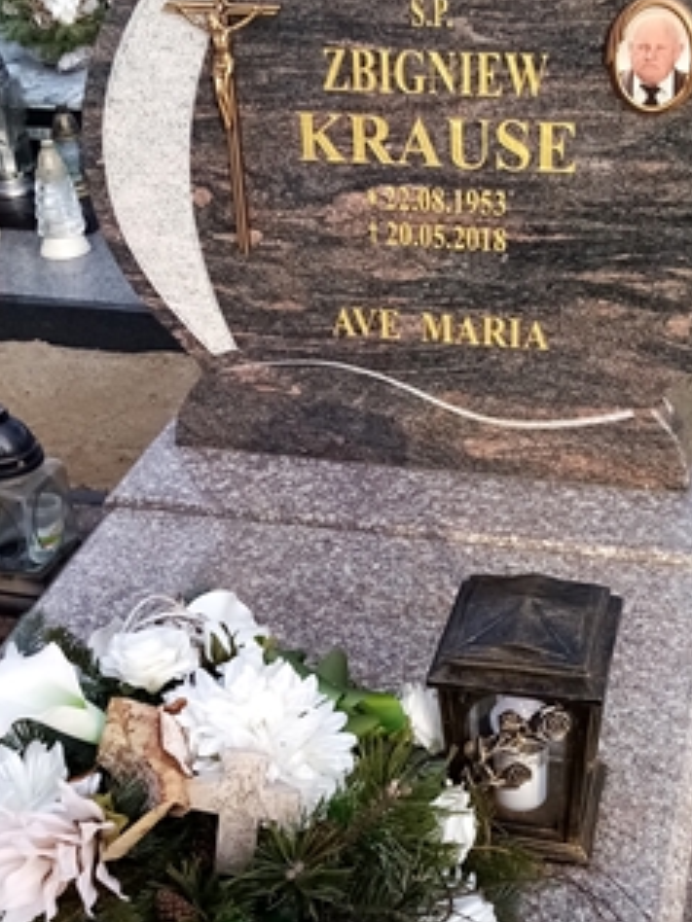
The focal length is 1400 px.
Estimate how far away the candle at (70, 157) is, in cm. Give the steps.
Edges: (68, 108), (79, 197)
Physical span ≈ 21.1 cm
Span in pixels = √((79 - 68)² + (197 - 108)²) = 90 px
Depth = focal length · physical span / span in pixels = 1400 · 21.1 / 90 = 328.2 cm
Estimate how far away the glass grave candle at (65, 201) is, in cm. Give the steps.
Edges: (49, 140), (66, 261)
Physical span ≈ 26.8 cm
Span in pixels = √((66 - 49)² + (261 - 140)²) = 122 px
Depth = focal length · physical span / span in pixels = 1400 · 26.8 / 122 = 307.5 cm
